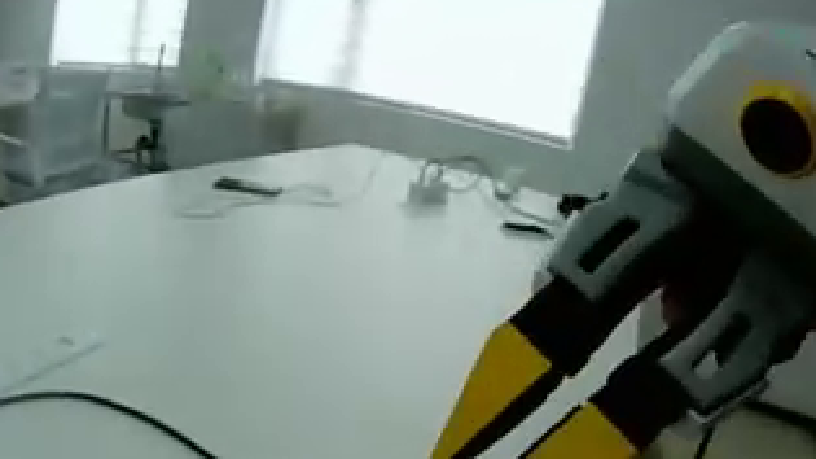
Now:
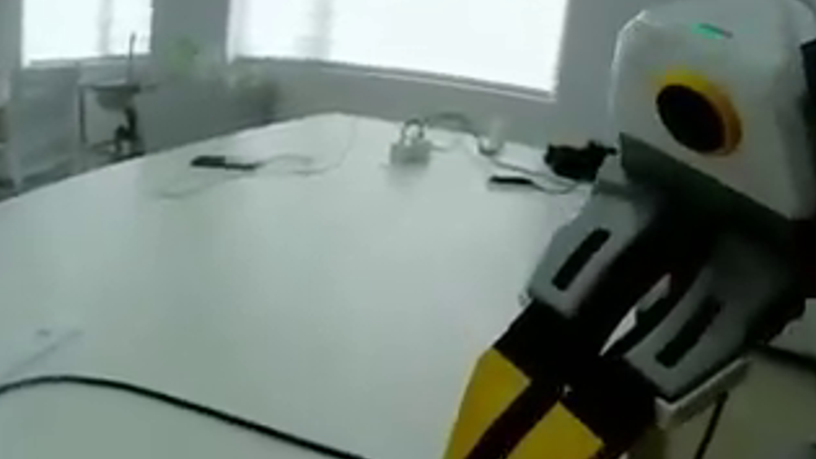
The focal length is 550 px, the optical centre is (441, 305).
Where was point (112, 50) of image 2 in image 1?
[141, 59]
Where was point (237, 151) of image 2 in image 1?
[259, 176]
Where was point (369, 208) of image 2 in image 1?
[384, 246]
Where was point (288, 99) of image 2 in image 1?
[313, 127]
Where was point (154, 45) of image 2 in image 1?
[183, 59]
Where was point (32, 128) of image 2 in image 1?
[56, 128]
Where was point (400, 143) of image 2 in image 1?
[419, 182]
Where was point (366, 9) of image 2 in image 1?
[395, 42]
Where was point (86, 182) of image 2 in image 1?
[109, 193]
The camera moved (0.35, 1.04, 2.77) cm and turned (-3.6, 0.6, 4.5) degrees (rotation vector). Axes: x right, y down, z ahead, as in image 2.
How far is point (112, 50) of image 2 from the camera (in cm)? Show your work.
Match in image 1: (141, 59)
Lens distortion: too large to triangulate
Estimated depth ≈ 296.6 cm
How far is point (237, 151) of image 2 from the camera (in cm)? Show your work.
Match in image 1: (259, 176)
Lens distortion: too large to triangulate
Estimated depth ≈ 136.0 cm
